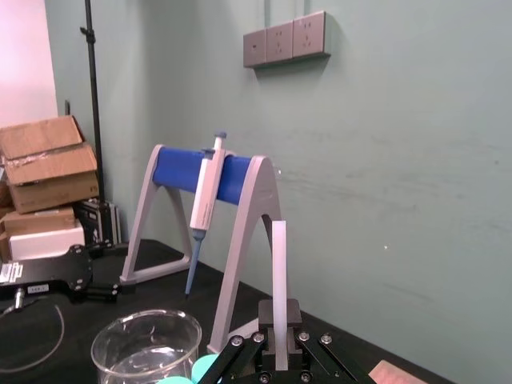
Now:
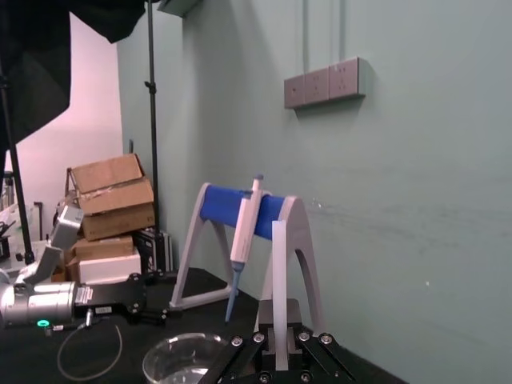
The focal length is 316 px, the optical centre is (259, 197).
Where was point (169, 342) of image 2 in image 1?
[122, 321]
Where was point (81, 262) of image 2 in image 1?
[12, 238]
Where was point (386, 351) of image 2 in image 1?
[344, 314]
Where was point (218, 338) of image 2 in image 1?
[182, 314]
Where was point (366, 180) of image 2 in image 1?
[329, 145]
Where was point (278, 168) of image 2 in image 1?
[236, 132]
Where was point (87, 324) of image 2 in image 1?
[17, 306]
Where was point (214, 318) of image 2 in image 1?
[172, 290]
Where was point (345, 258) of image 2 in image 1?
[305, 224]
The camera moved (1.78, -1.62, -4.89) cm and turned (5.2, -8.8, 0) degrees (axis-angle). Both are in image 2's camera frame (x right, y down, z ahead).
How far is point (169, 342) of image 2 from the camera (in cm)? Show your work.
In image 1: (122, 321)
Lens distortion: small
With the camera's turn undone = (122, 321) rotated by (-5.2, 8.8, 0) degrees = (172, 348)
Parallax in y = 348 - 342 = 6 px, too small to triangulate
Depth by eye ≈ 36.8 cm
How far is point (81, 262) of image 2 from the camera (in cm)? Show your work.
In image 1: (12, 238)
Lens distortion: small
With the camera's turn undone = (12, 238) rotated by (-5.2, 8.8, 0) degrees = (79, 262)
Parallax in x = 79 - 81 = -2 px, too small to triangulate
Depth by eye ≈ 167.6 cm
